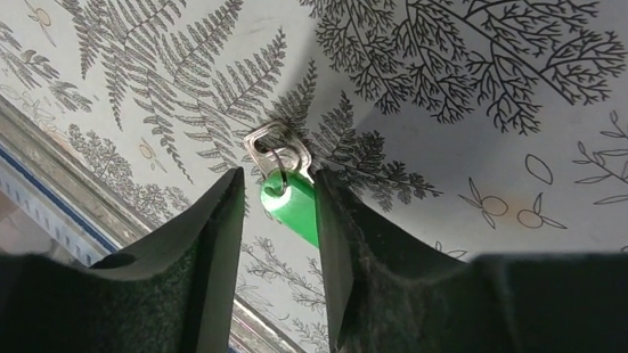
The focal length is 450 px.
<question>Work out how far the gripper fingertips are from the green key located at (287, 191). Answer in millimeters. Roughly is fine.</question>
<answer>10 mm.</answer>
